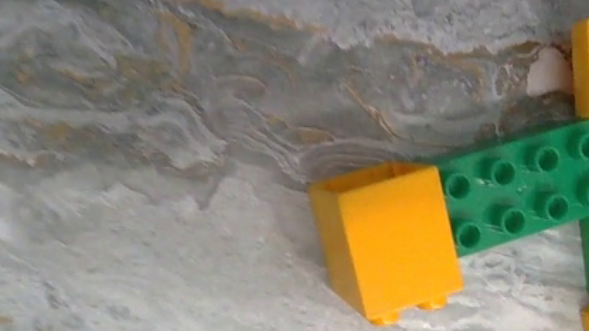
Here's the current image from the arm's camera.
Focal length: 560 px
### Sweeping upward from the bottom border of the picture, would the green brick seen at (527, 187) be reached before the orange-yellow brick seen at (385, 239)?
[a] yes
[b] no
[b] no

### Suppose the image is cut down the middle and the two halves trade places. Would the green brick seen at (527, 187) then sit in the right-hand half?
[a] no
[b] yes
[a] no

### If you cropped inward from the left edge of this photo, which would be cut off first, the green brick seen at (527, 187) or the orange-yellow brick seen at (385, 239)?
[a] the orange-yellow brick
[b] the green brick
[a] the orange-yellow brick

